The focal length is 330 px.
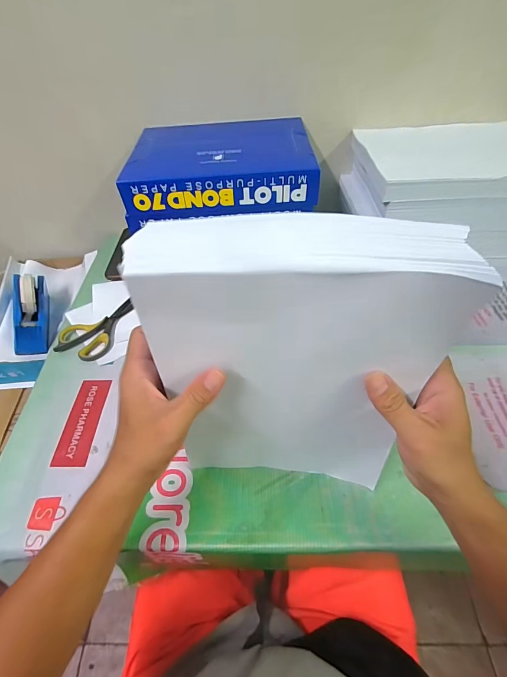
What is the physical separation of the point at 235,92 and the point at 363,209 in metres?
0.304

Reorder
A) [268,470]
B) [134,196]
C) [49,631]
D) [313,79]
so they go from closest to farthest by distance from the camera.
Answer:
1. [49,631]
2. [268,470]
3. [134,196]
4. [313,79]

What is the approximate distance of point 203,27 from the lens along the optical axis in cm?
53.5

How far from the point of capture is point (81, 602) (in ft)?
0.814

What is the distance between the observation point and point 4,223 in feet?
3.399

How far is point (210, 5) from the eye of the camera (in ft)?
1.713

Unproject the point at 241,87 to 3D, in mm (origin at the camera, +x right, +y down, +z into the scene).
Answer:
(-22, -435, 585)

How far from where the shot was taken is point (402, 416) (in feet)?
0.817

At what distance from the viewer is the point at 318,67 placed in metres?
0.560

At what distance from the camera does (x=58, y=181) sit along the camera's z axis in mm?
1124

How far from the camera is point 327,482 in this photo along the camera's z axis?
377mm

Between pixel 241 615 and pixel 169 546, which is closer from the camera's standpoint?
pixel 169 546

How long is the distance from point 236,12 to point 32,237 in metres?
0.952

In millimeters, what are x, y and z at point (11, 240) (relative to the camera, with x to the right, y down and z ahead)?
(-798, -319, 1069)

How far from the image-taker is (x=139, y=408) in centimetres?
25.5

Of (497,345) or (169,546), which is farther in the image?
(497,345)

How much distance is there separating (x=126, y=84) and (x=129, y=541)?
0.663 m

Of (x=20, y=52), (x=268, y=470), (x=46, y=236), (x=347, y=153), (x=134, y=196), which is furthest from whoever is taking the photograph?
(x=46, y=236)

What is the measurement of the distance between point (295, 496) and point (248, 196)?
1.290 ft

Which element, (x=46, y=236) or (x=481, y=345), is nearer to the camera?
(x=481, y=345)

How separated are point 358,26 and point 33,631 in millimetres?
802

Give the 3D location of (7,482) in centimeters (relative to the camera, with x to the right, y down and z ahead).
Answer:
(-28.3, 16.7, 36.7)

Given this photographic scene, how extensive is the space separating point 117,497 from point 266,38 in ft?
2.269
